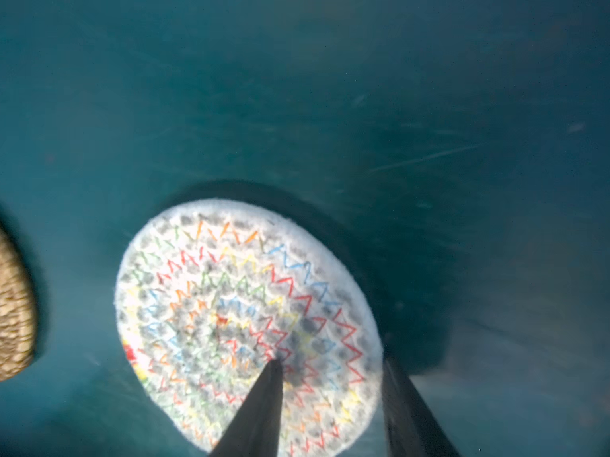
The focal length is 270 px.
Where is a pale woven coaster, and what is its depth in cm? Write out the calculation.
Location: (240, 314)
Opposite edges: (149, 220), (348, 447)
Size in the image = sqrt((348 - 149)^2 + (447 - 220)^2) = 302 px
Actual size ≈ 10.1 cm
Depth = focal length * actual size / size in the image = 270 * 10.1 / 302 = 9.0 cm
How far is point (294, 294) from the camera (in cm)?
8.4
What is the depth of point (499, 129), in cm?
7.1
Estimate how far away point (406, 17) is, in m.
0.069
